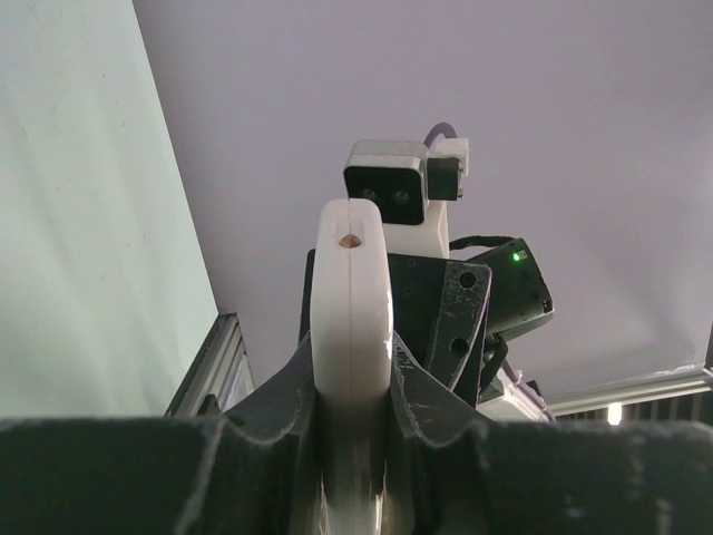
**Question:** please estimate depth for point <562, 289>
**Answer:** around 78.1 centimeters

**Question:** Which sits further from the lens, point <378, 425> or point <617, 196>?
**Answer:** point <617, 196>

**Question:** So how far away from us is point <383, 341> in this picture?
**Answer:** around 8.9 centimeters

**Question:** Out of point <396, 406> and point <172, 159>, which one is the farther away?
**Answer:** point <172, 159>

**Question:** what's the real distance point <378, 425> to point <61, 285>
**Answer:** around 32.2 centimeters

